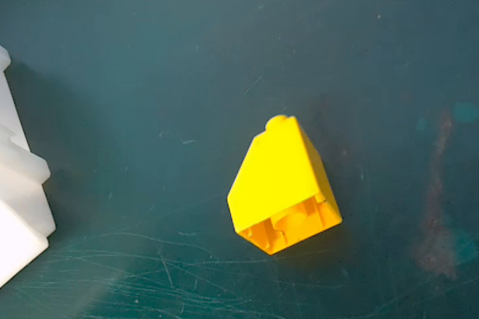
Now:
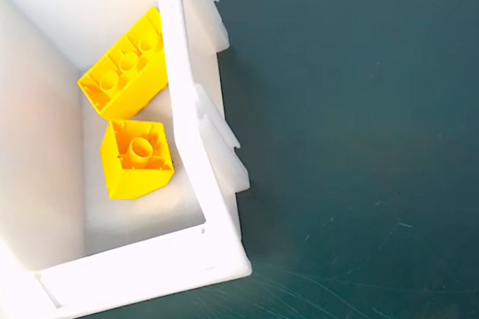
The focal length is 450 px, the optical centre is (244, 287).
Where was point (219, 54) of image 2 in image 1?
[6, 71]
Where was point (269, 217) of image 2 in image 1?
[77, 193]
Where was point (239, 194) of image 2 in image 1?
[45, 184]
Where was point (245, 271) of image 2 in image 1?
[42, 244]
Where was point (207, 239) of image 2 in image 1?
out of view
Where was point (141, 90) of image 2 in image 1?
out of view
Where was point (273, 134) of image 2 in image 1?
[62, 118]
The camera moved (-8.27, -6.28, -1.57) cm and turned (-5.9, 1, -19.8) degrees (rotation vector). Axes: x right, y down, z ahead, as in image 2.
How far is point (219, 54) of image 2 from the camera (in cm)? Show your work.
In image 1: (6, 71)
Lens distortion: small, but non-square pixels can throw off triangulation
Depth by eye: about 27.8 cm
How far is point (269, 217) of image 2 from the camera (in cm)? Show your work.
In image 1: (77, 193)
Lens distortion: small, but non-square pixels can throw off triangulation
Depth by eye: about 24.4 cm
